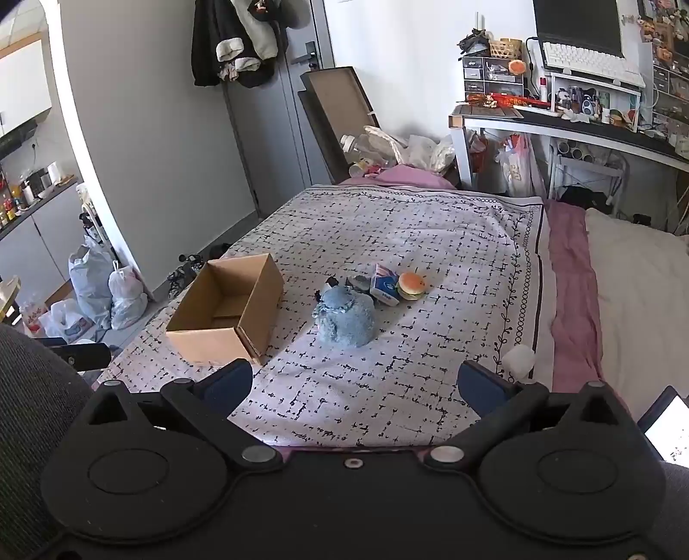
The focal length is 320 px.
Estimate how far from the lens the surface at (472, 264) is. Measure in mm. 602 millimetres.
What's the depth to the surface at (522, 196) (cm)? 105.6 centimetres.
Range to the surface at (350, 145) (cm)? 112.4 centimetres.
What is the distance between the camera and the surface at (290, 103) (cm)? 148.0 centimetres.
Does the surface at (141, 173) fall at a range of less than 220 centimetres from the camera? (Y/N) Y.
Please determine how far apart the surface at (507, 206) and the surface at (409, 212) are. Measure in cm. 26.2 centimetres.
